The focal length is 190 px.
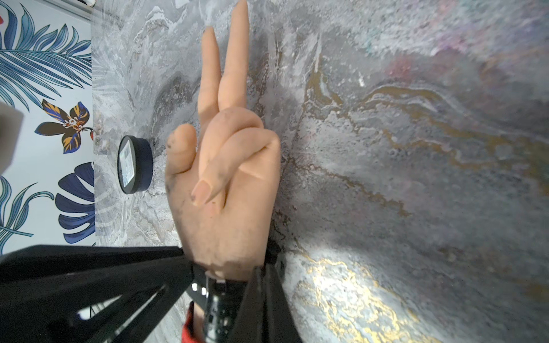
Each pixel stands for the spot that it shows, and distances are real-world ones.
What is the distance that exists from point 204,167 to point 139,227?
0.887ft

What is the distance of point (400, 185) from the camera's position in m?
0.099

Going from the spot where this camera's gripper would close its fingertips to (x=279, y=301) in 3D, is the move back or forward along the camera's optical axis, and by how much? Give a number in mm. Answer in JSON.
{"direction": "back", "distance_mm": 26}

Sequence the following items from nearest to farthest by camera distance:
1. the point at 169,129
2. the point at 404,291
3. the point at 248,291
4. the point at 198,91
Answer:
the point at 248,291
the point at 404,291
the point at 198,91
the point at 169,129

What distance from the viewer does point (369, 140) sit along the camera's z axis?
0.353 ft

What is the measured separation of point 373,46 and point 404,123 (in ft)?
0.145

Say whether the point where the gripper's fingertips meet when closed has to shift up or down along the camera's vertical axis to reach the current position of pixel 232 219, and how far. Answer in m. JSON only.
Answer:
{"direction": "up", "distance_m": 0.023}

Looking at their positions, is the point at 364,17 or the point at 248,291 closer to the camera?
the point at 248,291

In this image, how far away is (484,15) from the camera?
0.082 metres

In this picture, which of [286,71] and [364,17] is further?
[286,71]

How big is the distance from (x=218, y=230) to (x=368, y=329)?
0.099 meters

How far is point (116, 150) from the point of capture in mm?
378

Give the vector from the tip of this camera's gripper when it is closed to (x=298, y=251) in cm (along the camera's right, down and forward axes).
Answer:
(2.2, 0.3, 3.8)

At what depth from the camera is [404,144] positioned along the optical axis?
0.098 metres

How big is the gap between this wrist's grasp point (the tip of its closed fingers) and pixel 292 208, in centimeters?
5.1

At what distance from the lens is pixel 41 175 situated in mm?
471

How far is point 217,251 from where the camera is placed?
0.369ft

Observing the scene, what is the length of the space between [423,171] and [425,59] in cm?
5.1

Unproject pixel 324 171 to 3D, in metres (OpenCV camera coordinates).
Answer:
(0.037, 0.002, 0.123)

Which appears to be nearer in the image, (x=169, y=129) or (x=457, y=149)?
(x=457, y=149)

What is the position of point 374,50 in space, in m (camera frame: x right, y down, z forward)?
(0.060, -0.061, 0.107)

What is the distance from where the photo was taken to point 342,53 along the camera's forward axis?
11.6 centimetres

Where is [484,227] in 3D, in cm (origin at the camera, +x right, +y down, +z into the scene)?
(9.3, 2.4, 8.1)

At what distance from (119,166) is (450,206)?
379 millimetres

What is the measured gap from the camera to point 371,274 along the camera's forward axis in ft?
0.349

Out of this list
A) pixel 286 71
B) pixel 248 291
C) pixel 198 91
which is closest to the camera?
pixel 248 291

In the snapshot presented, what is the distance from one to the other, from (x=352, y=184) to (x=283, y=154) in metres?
0.051
